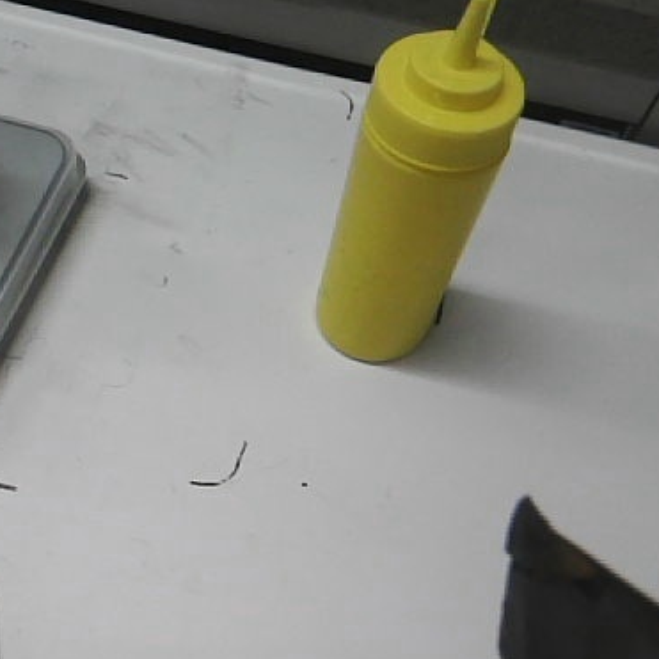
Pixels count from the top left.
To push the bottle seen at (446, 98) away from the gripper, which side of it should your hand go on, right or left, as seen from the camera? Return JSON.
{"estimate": "left"}

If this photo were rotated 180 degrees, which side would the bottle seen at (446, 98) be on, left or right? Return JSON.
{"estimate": "left"}

